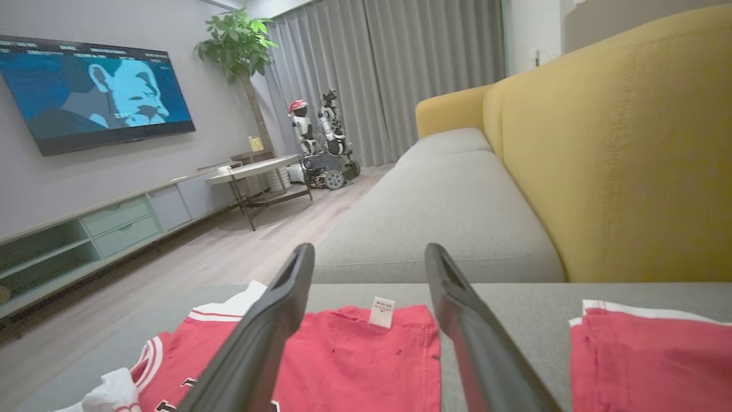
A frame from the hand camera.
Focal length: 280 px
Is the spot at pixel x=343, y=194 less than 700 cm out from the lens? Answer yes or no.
Yes.

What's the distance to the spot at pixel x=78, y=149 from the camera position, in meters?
Roughly 1.810 m.

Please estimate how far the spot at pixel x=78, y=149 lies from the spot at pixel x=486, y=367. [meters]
Roughly 2.687 m.

